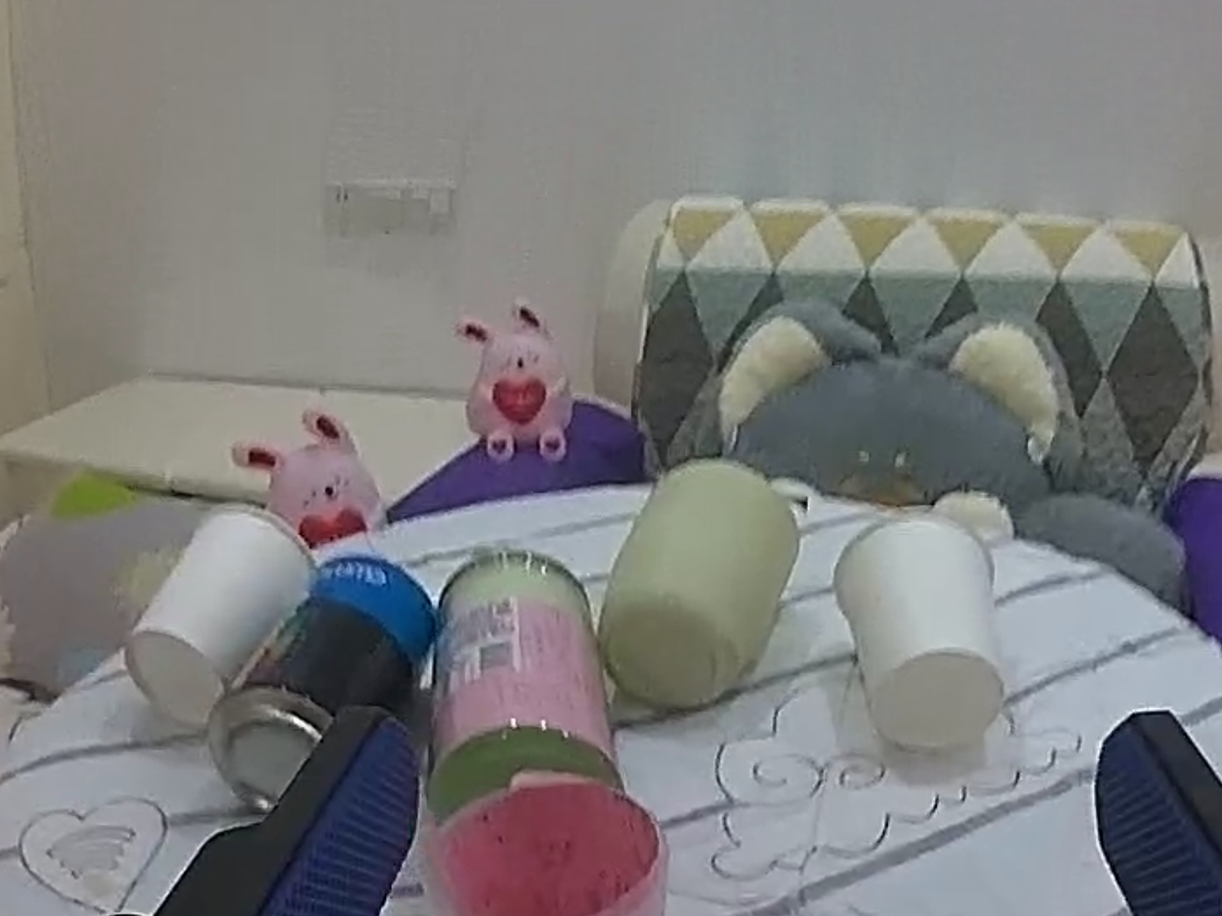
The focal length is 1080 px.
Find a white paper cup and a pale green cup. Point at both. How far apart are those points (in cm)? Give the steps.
White paper cup: at (911, 577), depth ≈ 43.4 cm
Pale green cup: at (698, 577), depth ≈ 44.1 cm
Offset across the image ≈ 8.7 cm
Depth offset = 44.1 - 43.4 = 0.7 cm
Total distance = √(offset across the image² + depth offset²) = √(8.7² + 0.7²) = 8.7 cm
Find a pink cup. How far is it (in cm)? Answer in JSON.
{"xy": [542, 878], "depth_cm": 27.3}
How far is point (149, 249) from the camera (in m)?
1.73
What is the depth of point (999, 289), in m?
1.18
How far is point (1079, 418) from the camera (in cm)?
111.5
